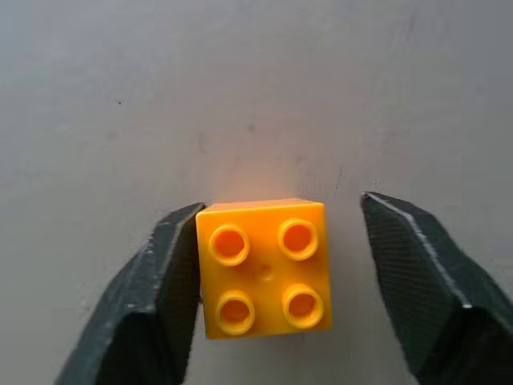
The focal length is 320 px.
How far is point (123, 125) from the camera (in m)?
0.113
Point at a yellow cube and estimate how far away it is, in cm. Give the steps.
Pixel: (264, 249)
Edges: (200, 272), (327, 262)
Size in pixels = √((327 - 200)² + (272 - 262)²) = 127 px
Real size ≈ 3.4 cm
Depth = focal length × real size / size in pixels = 320 × 3.4 / 127 = 8.6 cm
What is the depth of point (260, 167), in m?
0.115
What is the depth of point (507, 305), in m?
0.058
